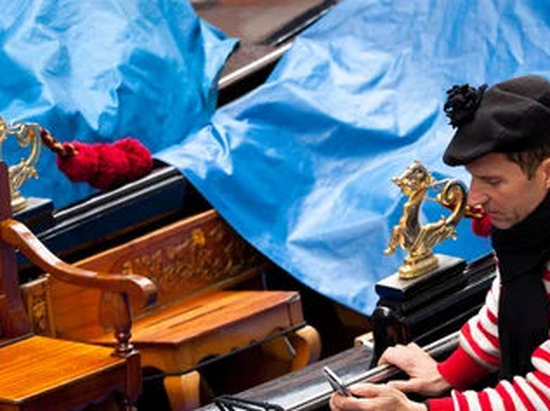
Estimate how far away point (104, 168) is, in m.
7.735
